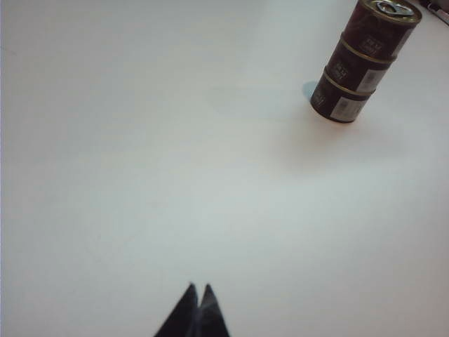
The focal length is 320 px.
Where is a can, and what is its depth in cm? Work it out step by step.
Location: (337, 103)
Edge pixels: (315, 88), (359, 111)
Span in pixels = √((359 − 315)² + (111 − 88)²) = 50 px
Physical span ≈ 4.9 cm
Distance from the camera = focal length × physical span / span in pixels = 320 × 4.9 / 50 = 31.4 cm
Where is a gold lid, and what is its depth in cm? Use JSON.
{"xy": [400, 12], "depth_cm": 26.2}
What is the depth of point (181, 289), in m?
0.18
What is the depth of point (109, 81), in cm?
28.8
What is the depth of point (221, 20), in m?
0.43
